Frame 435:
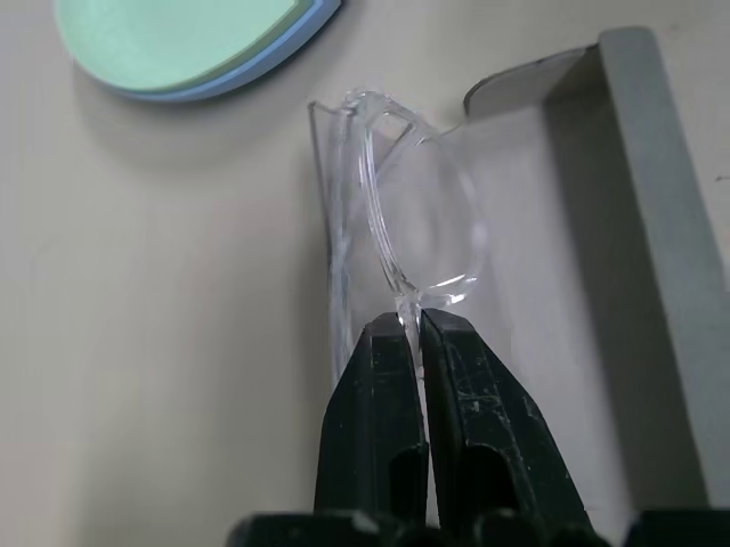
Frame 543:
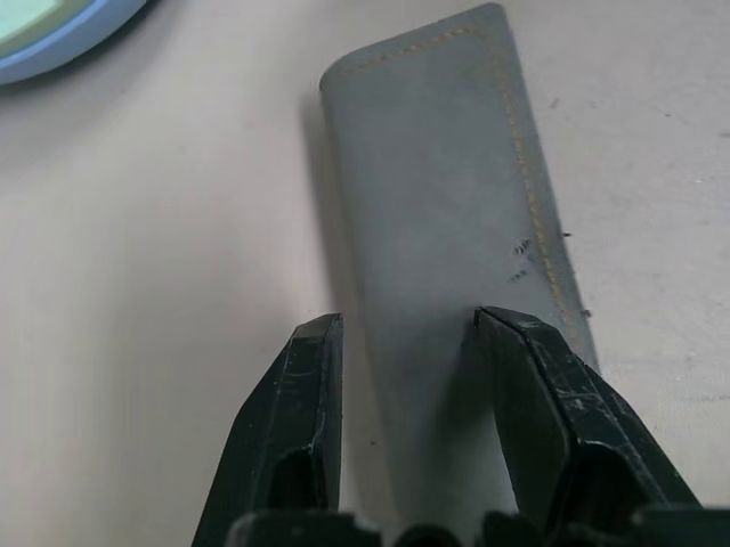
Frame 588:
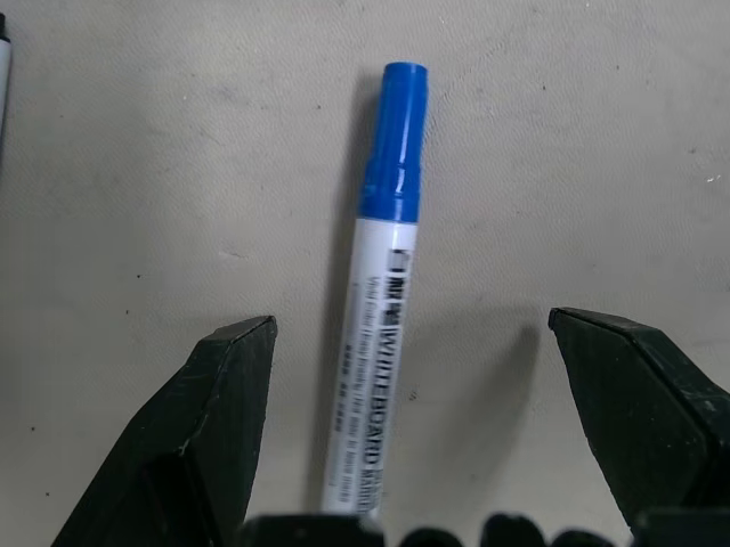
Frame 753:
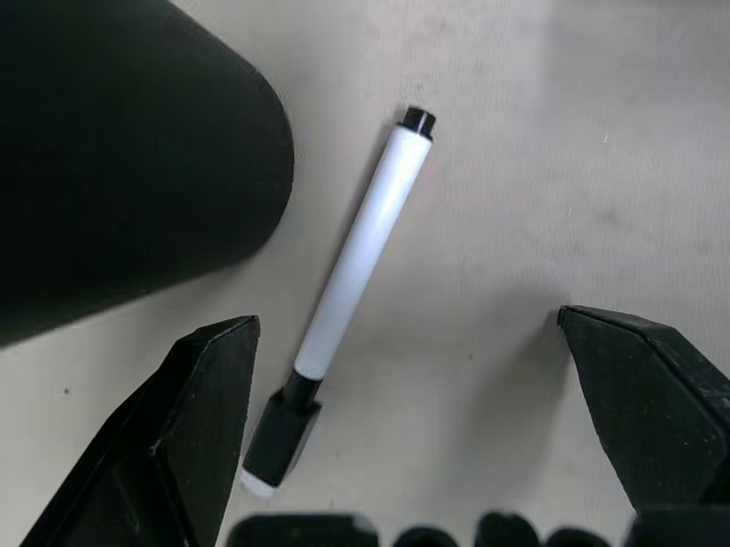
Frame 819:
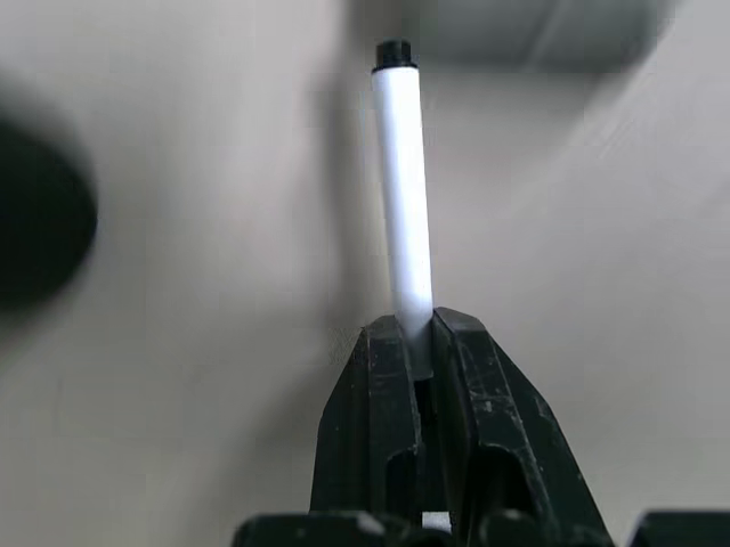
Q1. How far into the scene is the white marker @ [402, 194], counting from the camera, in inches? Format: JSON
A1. {"value_in": 3.6}

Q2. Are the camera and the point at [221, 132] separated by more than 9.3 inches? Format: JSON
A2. {"value": false}

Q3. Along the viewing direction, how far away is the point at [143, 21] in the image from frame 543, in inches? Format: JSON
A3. {"value_in": 6.7}

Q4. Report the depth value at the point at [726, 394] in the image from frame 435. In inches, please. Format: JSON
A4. {"value_in": 4.4}

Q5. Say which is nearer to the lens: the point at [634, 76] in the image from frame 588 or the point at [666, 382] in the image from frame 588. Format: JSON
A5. {"value": "point at [666, 382] in the image from frame 588"}

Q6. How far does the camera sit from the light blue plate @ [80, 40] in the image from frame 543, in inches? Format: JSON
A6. {"value_in": 6.5}

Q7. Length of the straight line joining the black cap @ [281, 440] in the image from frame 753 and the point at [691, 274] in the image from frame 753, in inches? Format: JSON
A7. {"value_in": 4.2}

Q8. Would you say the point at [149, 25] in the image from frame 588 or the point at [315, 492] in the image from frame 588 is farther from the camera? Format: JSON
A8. {"value": "point at [315, 492] in the image from frame 588"}

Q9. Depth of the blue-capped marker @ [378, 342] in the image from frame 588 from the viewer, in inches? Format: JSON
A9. {"value_in": 4.1}

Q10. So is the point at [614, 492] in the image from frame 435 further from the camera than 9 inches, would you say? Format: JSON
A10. {"value": false}

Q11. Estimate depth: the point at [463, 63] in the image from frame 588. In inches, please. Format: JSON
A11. {"value_in": 3.9}

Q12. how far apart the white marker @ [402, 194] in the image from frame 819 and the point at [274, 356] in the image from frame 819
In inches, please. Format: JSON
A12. {"value_in": 2.1}

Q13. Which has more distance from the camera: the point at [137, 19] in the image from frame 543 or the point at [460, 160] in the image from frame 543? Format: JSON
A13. {"value": "point at [137, 19] in the image from frame 543"}

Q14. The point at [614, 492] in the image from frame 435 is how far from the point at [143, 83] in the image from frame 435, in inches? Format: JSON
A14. {"value_in": 9.8}

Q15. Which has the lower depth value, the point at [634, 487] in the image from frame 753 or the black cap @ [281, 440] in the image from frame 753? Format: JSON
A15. {"value": "point at [634, 487] in the image from frame 753"}

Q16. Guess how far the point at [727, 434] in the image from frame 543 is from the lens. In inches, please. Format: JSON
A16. {"value_in": 4.6}

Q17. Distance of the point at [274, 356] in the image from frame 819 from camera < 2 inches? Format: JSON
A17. {"value": false}

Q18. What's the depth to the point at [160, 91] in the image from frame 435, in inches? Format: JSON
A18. {"value_in": 8.1}

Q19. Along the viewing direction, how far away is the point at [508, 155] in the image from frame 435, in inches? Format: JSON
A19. {"value_in": 6.2}

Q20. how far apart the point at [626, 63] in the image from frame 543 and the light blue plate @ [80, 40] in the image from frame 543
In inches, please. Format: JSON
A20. {"value_in": 7.4}

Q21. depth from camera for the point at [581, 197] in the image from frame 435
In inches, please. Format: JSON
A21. {"value_in": 5.8}

